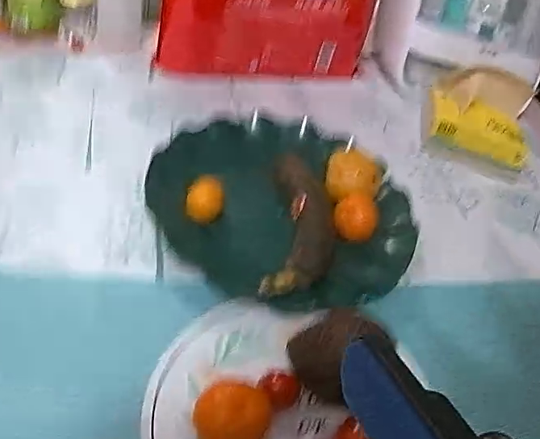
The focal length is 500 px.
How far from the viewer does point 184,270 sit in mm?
369

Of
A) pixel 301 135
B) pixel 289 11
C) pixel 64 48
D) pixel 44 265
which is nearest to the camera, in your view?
pixel 44 265

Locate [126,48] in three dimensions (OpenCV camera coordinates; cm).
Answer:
(-18.7, -23.4, 62.4)

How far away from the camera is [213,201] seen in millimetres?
392

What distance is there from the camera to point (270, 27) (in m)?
0.566

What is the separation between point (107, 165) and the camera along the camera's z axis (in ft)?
1.447

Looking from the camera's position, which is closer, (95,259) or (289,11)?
(95,259)

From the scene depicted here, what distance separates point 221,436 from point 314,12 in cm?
49.1

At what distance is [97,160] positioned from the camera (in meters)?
0.442

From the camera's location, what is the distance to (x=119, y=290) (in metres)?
0.342

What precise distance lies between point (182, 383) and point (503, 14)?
0.665 meters

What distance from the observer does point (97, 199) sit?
0.403m

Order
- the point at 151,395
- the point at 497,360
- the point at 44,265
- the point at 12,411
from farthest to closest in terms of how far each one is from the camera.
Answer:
the point at 497,360, the point at 44,265, the point at 151,395, the point at 12,411

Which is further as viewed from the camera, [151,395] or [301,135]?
[301,135]

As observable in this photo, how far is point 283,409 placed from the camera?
11.55 inches

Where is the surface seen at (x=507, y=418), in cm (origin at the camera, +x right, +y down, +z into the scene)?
(19.3, 14.9, 33.2)

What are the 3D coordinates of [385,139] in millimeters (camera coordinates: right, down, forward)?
(141, -92, 580)

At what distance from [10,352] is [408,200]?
0.355 m

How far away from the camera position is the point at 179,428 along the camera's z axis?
278 mm

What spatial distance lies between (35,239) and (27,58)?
33.9 centimetres

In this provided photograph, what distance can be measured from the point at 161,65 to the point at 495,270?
450 millimetres

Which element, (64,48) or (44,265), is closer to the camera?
(44,265)

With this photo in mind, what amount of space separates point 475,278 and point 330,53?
34.8cm
